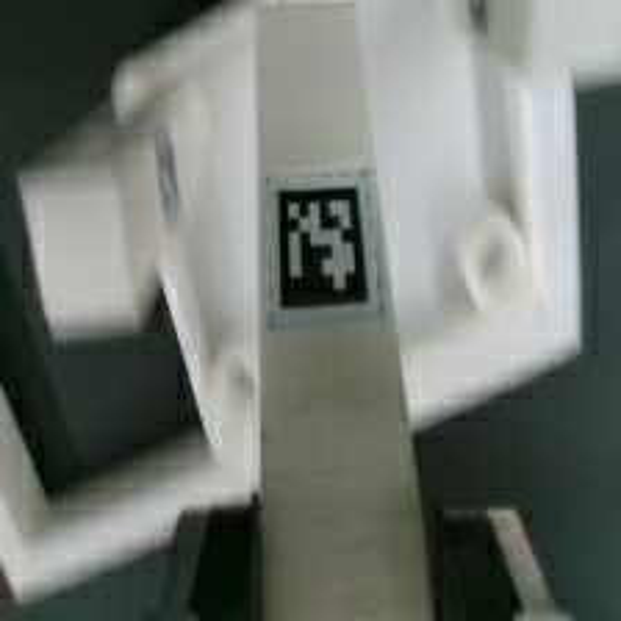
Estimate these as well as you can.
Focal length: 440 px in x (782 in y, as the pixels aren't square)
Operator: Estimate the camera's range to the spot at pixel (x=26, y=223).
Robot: ~28.0 cm
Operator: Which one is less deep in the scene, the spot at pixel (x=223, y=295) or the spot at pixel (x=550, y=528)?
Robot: the spot at pixel (x=223, y=295)
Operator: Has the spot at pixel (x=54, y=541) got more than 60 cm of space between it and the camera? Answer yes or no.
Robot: no
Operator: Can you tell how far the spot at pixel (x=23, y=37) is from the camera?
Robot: ~25.3 cm
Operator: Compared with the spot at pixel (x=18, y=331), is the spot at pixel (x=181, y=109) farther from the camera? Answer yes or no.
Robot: no
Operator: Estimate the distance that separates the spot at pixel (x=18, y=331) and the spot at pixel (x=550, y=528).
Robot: ~39.8 cm
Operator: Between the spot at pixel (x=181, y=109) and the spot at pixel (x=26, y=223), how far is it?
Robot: ~12.0 cm
